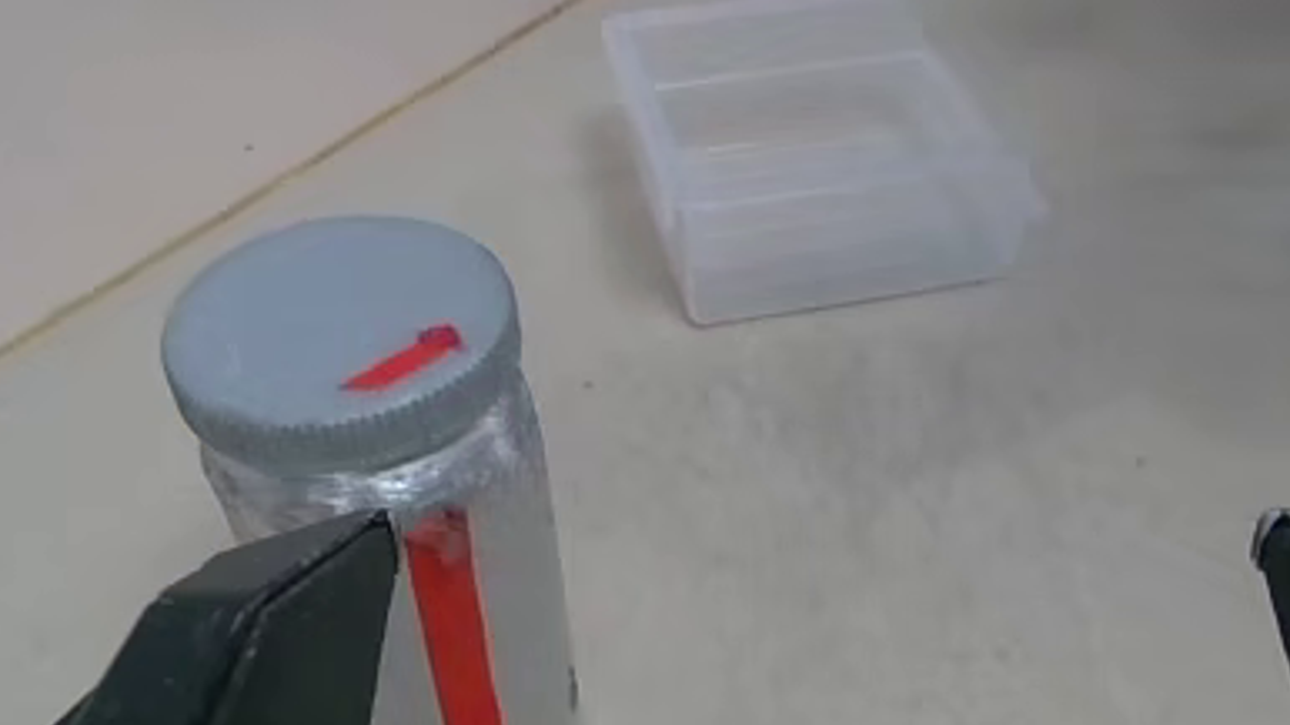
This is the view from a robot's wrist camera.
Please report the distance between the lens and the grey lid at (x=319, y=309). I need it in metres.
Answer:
0.178 m
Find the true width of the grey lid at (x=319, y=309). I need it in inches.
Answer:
1.8 in
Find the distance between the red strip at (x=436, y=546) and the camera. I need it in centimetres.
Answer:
18.8 cm
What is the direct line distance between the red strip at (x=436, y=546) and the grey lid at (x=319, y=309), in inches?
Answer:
1.5 in
